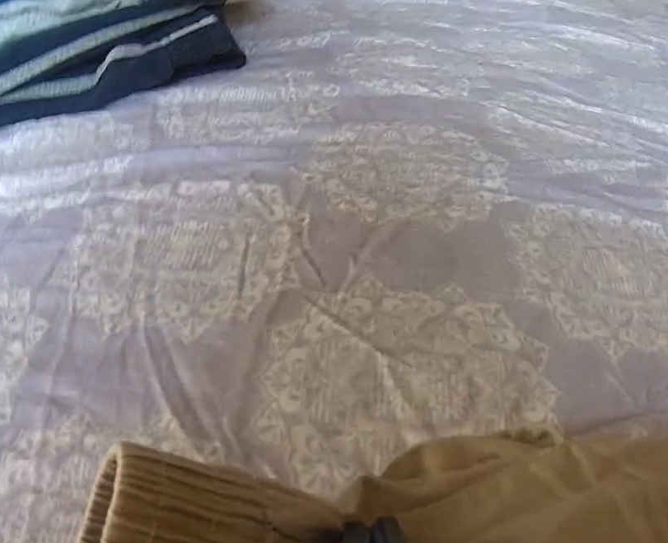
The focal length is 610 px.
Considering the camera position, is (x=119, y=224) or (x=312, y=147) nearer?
(x=119, y=224)

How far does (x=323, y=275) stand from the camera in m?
0.245

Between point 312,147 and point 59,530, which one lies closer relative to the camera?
point 59,530

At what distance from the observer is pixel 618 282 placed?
0.829 ft

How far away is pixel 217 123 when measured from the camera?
1.104ft

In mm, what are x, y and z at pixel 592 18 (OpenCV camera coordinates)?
(252, -270, 551)

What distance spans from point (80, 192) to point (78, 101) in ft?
0.312

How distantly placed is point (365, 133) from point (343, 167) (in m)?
0.039

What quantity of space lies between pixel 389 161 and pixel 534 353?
13.5 centimetres

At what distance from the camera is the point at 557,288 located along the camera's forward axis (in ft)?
0.807

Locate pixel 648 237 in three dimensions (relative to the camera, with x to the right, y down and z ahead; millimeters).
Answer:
(156, -23, 281)

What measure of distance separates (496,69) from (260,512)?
36.7 cm

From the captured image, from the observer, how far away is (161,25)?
366mm

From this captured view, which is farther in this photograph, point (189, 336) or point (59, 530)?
point (189, 336)

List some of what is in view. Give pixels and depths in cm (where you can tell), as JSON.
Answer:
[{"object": "ribbed cuff", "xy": [161, 521]}, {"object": "bed", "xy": [441, 175], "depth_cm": 30.4}]

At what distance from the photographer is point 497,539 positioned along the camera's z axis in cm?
14.5

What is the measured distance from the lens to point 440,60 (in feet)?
1.374

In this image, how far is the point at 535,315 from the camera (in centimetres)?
23.4
